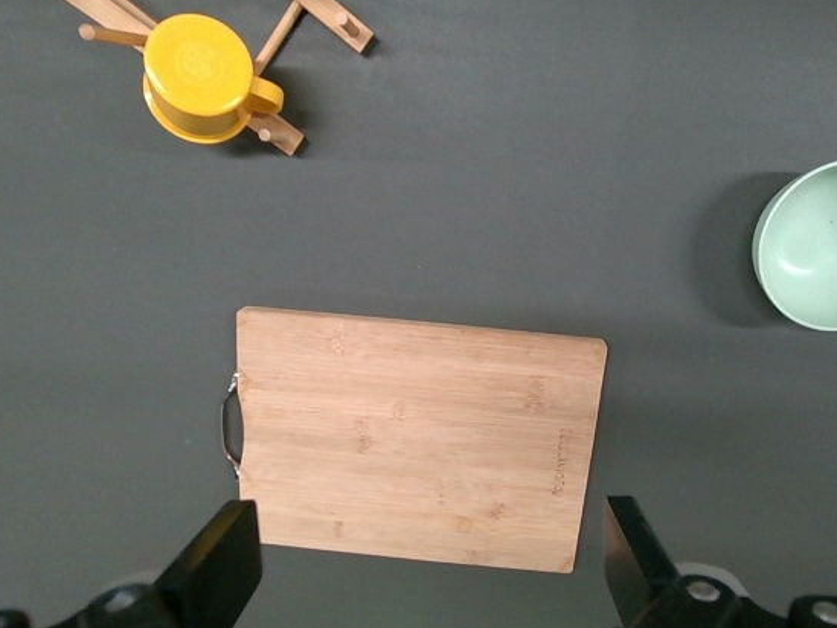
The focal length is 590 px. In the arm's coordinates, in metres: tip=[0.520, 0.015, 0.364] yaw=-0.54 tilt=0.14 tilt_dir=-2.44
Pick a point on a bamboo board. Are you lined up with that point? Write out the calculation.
Bamboo board: pixel (403, 439)
Spot straight below the gripper: (477, 292)
Offset right in the picture ≈ -0.071 m
Offset up in the picture ≈ -0.137 m
Picture right, in the arm's axes = (cos(yaw), sin(yaw)) = (cos(-0.54), sin(-0.54)) = (0.858, -0.514)
Picture up, in the arm's axes = (-sin(yaw), cos(yaw)) = (0.514, 0.858)
Move = offset right × picture right + offset up × picture up = -0.071 × (0.858, -0.514) + (-0.137) × (0.514, 0.858) = (-0.131, -0.081) m
Goal = tip + move = (0.520, 0.015) + (-0.131, -0.081) = (0.389, -0.066) m
Distance to move = √((-0.131)² + (-0.081)²) = 0.154 m
Lined up (within 0.02 m)? 0.154 ≥ 0.02, so no
